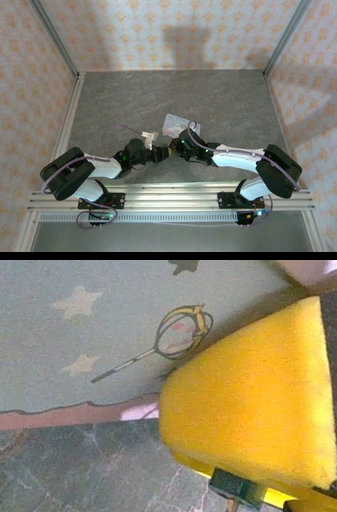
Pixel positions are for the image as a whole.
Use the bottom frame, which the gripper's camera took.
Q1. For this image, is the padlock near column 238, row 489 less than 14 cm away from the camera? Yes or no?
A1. yes

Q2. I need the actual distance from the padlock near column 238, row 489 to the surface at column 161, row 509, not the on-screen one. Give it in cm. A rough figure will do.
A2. 10 cm

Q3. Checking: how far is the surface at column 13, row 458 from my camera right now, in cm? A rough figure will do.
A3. 15 cm

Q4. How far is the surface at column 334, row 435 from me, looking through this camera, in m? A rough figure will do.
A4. 0.07 m

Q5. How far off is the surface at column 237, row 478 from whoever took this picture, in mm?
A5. 87 mm

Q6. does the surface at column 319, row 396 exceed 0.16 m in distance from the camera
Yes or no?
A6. no

